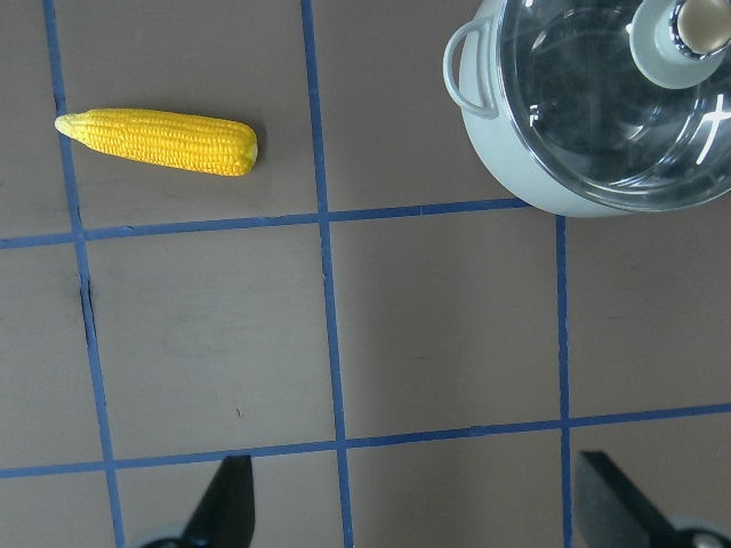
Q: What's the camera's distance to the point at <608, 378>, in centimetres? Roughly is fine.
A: 56cm
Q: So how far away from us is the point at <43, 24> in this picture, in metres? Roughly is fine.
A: 0.49m
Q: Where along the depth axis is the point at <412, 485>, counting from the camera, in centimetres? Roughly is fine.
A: 56cm
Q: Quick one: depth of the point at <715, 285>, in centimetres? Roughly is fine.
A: 55cm
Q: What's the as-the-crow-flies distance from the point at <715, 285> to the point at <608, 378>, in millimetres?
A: 149mm
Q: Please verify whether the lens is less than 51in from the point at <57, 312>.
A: yes
